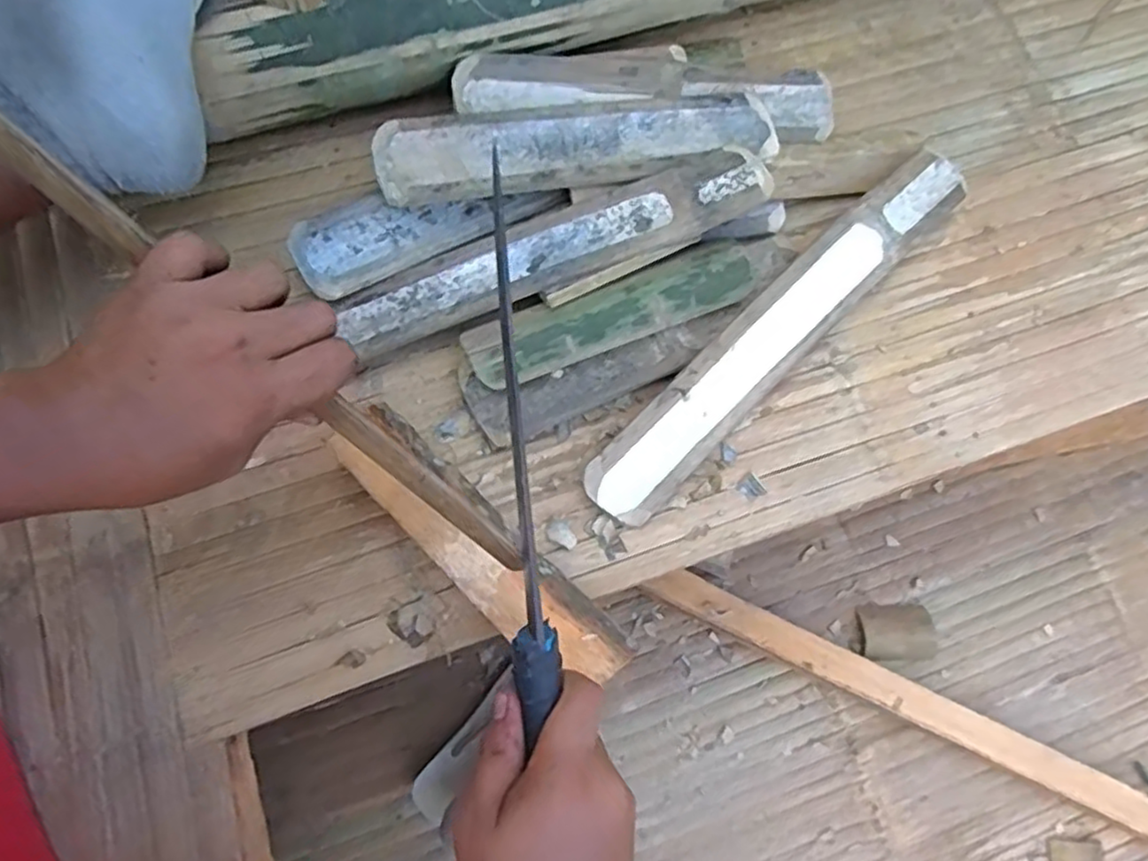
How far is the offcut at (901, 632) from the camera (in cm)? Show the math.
Endpoints: (858, 631), (936, 631)
True span ≈ 10.9 cm
Span in pixels = 936 − 858 = 78 px
Focal length ≈ 680 px
Distance = focal length × true span ÷ span in pixels = 680 × 10.9 ÷ 78 = 95.0 cm
